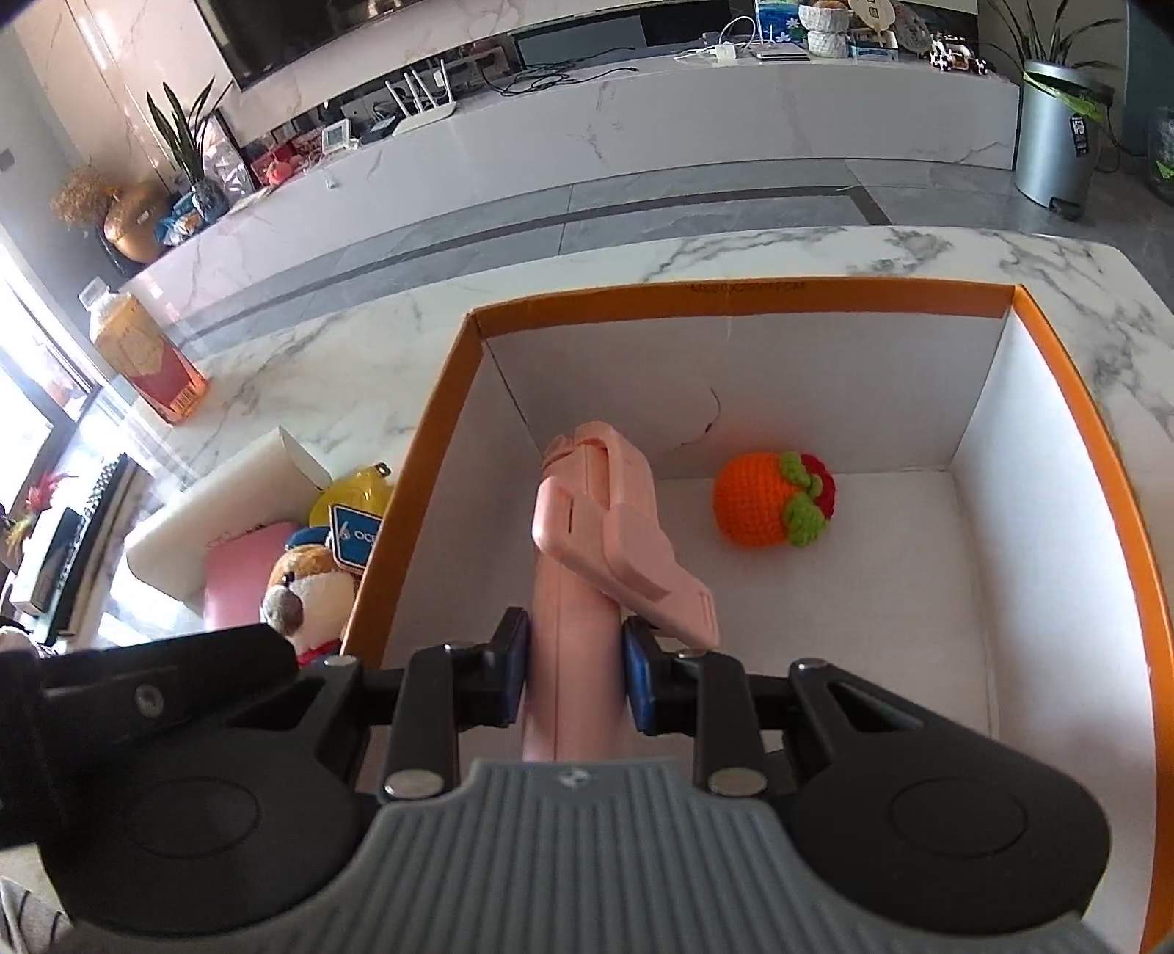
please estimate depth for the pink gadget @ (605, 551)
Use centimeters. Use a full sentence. The camera is separated from the pink gadget @ (605, 551) by 12.0 cm.
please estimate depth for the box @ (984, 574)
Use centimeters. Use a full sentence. The camera is separated from the box @ (984, 574) by 19.1 cm.
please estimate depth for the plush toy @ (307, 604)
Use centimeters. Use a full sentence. The camera is separated from the plush toy @ (307, 604) by 21.6 cm.
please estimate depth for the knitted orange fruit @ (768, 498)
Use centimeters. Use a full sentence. The camera is separated from the knitted orange fruit @ (768, 498) by 21.5 cm.
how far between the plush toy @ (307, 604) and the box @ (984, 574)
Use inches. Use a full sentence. The distance separating the plush toy @ (307, 604) and the box @ (984, 574) is roughly 11.7 in.
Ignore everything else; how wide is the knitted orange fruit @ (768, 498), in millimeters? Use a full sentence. In reality, the knitted orange fruit @ (768, 498) is 38 mm wide.
